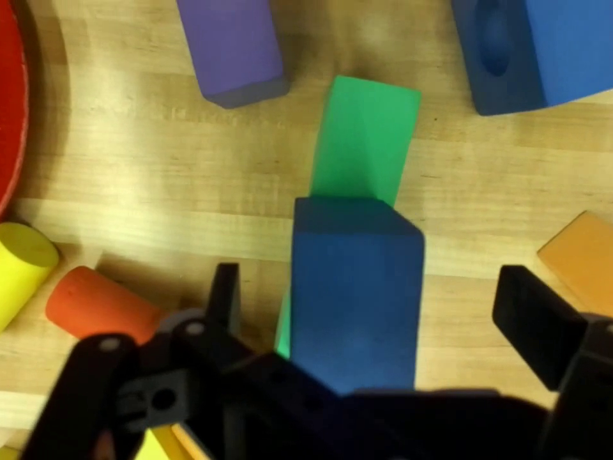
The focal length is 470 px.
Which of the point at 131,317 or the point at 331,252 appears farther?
the point at 131,317

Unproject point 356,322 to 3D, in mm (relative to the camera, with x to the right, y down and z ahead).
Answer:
(15, 27, 139)

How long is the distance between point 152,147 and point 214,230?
0.199ft

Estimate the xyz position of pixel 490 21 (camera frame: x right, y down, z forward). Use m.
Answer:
(0.088, -0.100, 0.229)

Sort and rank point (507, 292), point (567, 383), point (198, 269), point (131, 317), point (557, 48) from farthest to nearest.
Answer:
point (198, 269) → point (131, 317) → point (557, 48) → point (507, 292) → point (567, 383)

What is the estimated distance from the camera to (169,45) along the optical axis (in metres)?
0.26

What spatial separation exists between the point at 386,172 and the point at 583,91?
8.3 centimetres

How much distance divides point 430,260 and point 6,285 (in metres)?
0.24

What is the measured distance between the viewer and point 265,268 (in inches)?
11.27

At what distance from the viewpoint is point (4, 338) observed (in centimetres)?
29.6

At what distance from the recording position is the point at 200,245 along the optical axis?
0.28 m

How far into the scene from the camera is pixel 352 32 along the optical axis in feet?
0.86

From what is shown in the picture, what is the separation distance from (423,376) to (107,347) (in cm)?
24.3

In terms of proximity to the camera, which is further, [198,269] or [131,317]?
[198,269]

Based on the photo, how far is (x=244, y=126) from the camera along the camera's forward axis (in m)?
0.27

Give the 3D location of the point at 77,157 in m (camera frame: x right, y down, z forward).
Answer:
(-0.137, -0.043, 0.274)

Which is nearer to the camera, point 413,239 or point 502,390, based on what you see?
point 413,239

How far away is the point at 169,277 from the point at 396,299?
7.37 inches

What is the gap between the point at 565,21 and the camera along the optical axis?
18.8 centimetres

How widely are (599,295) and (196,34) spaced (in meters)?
0.24

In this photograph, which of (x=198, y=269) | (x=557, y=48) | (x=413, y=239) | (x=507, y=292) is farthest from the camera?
(x=198, y=269)

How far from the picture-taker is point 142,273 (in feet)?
0.94

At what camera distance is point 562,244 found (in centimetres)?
27.9
